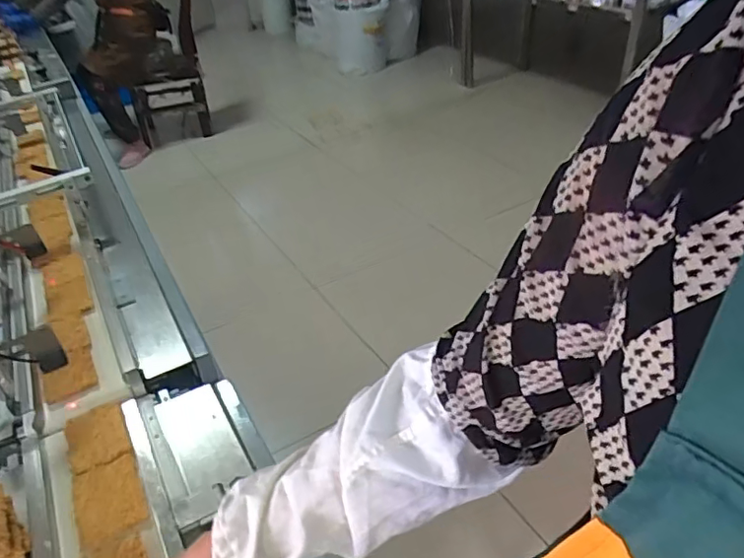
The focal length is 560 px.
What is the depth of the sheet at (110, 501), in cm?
59.8
